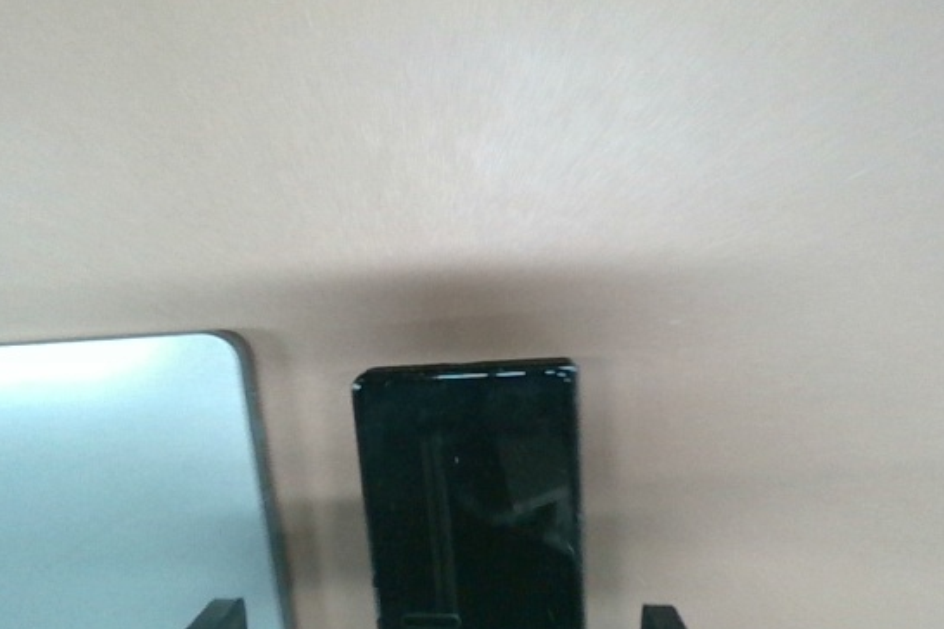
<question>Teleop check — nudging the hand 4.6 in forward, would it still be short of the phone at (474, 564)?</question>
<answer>No.</answer>
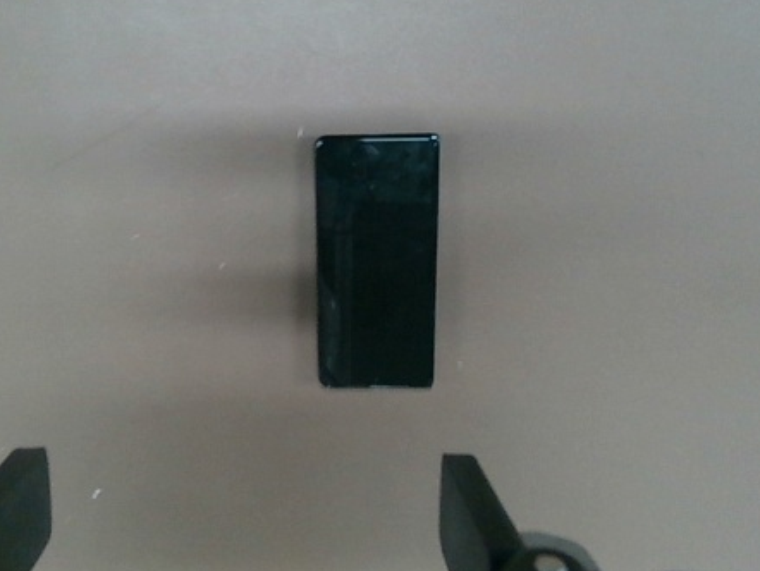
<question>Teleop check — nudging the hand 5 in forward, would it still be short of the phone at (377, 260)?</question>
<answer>Yes.</answer>
